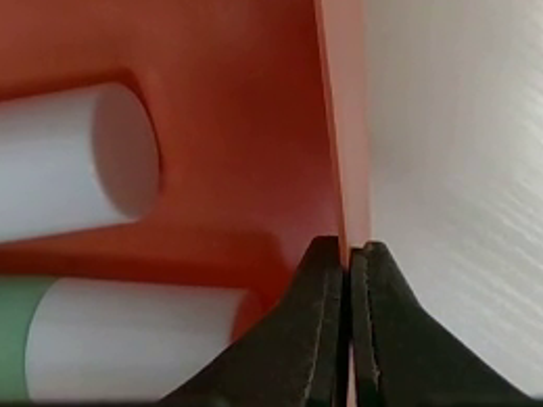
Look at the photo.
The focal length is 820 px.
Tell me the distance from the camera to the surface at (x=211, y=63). The surface at (x=211, y=63) sits about 173 mm away.
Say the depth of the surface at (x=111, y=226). The camera is 193 mm from the surface at (x=111, y=226).
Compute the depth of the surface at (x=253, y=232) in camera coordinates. Somewhere near 185 mm.
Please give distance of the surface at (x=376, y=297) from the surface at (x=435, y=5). Looks like 148 mm.
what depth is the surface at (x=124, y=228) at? About 192 mm.
